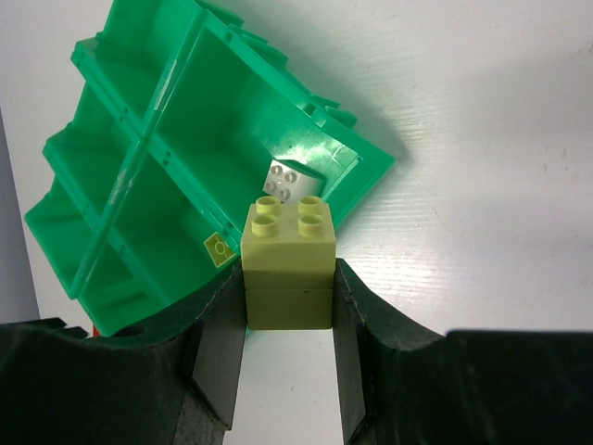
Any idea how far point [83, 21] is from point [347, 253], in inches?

approximately 18in

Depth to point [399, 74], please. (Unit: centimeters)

approximately 28cm

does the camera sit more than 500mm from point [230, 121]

nope

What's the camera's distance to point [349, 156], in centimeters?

approximately 31cm

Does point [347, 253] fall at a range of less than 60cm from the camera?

yep

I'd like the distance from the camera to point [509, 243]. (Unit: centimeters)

approximately 27cm

